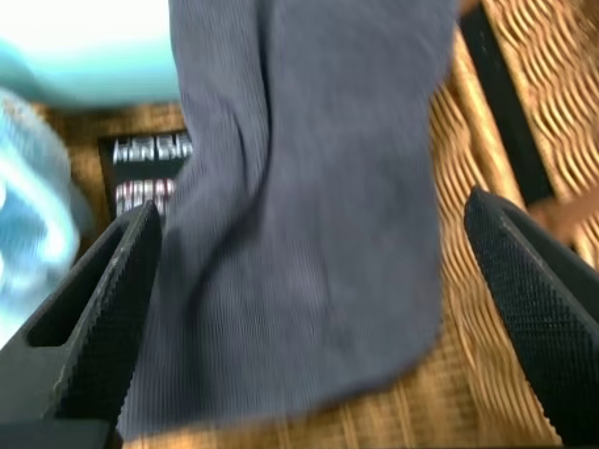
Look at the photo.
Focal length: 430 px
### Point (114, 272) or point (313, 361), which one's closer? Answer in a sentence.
That's point (114, 272).

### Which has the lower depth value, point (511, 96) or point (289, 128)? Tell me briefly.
Point (289, 128), I think.

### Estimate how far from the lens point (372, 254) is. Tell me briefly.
About 6.5 inches.

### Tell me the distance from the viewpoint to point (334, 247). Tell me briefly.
Somewhere near 6.4 inches.

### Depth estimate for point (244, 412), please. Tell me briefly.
6.4 inches, roughly.

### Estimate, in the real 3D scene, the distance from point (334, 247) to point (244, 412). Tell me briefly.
Straight line: 2.8 inches.

